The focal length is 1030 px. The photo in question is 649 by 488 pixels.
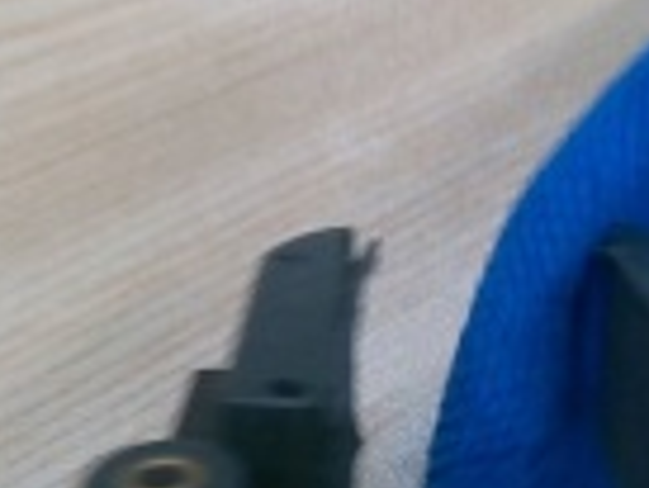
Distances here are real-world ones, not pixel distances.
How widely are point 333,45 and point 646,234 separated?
0.247 ft

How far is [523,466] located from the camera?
3.62 inches

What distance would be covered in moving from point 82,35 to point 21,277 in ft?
0.140

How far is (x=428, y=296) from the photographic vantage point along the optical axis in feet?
0.448

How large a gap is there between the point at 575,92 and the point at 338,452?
93mm

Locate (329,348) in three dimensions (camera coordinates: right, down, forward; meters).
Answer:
(0.000, 0.009, 0.084)

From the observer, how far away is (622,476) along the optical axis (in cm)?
8.9

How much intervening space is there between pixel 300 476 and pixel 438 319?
0.062 m

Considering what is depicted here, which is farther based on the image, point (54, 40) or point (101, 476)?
point (54, 40)

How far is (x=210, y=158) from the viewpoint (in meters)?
0.149

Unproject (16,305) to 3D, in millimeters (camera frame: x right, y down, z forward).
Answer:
(-41, 8, 138)

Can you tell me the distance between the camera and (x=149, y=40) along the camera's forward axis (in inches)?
6.35

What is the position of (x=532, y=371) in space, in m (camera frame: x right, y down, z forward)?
(0.019, 0.012, 0.093)

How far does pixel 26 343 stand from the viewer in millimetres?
135

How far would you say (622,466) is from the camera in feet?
0.292

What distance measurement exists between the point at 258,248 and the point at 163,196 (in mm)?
16

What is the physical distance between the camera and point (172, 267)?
140 mm

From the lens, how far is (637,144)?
0.317ft

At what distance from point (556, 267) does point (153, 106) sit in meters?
0.079

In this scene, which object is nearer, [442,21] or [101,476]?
[101,476]
